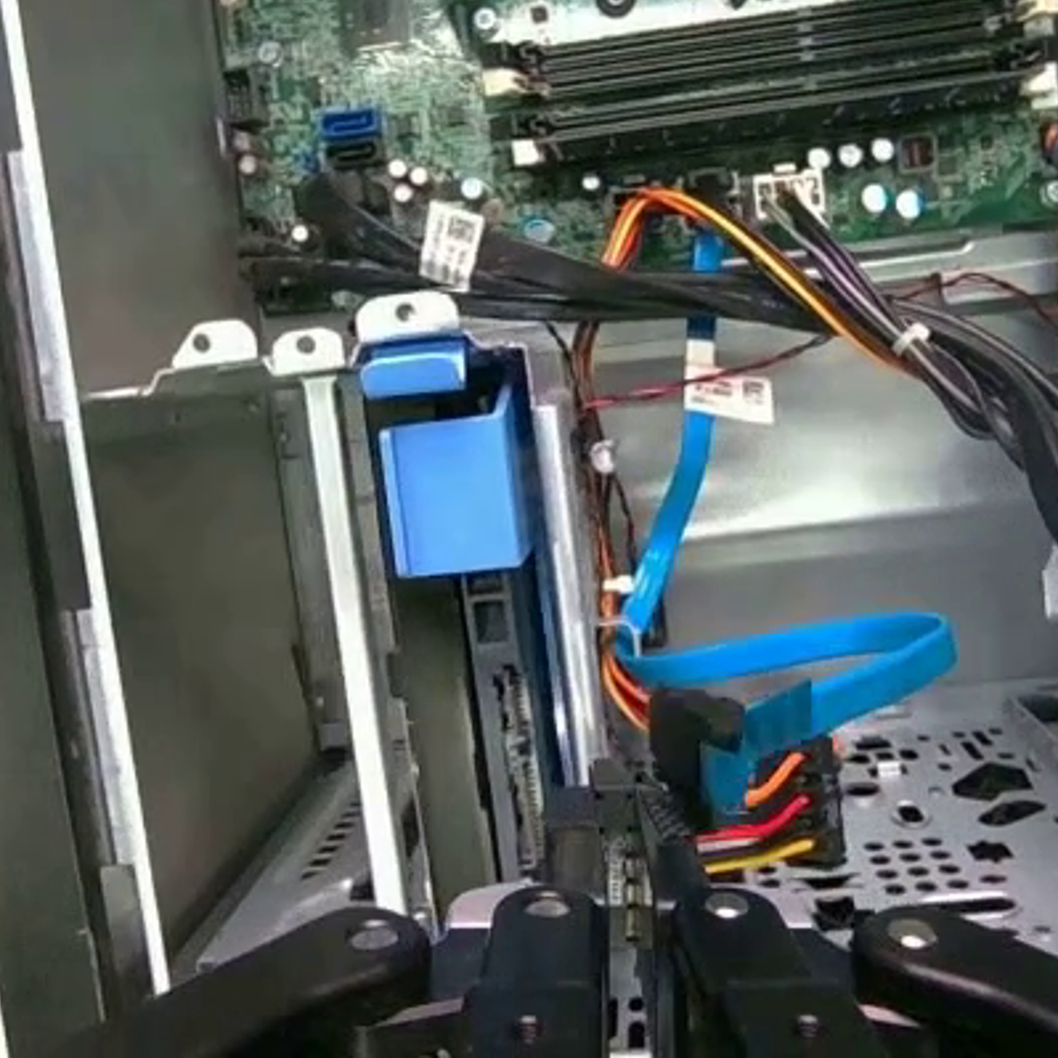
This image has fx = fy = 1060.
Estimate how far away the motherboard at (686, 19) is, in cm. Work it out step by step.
Physical span ~ 24.2 cm
Opposite edges: (218, 19), (1056, 19)
Apparent span = 1056 - 218 = 838 px
Depth = focal length * physical span / apparent span = 1060 * 24.2 / 838 = 30.6 cm
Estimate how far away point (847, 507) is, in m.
0.330
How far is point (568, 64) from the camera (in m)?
0.304
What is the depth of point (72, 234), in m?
0.207
